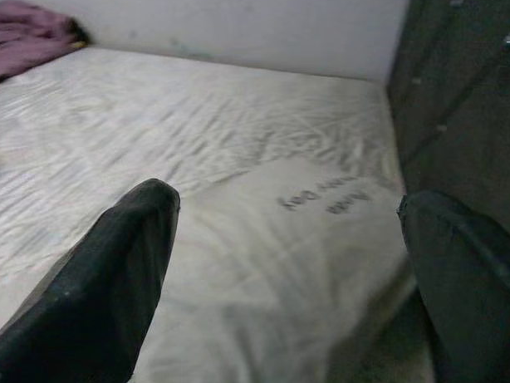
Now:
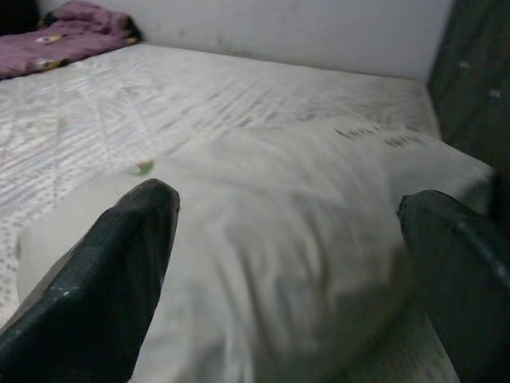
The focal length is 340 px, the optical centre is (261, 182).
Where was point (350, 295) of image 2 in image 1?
out of view
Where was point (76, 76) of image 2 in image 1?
[16, 95]
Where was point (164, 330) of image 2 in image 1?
out of view
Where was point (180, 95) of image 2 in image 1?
[131, 116]
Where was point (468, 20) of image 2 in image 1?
[420, 32]
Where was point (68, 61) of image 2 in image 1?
[6, 76]
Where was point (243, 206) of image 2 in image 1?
[171, 329]
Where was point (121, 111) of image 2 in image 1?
[66, 143]
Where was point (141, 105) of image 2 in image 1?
[88, 134]
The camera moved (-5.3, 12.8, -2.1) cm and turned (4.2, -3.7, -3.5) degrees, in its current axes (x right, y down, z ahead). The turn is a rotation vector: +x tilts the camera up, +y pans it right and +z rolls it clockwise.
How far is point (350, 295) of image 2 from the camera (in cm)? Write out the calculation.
Match in image 1: out of view, so can't triangulate
Depth ≈ 30.0 cm
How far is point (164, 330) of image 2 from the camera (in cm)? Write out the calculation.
Match in image 1: out of view, so can't triangulate
Depth ≈ 23.4 cm
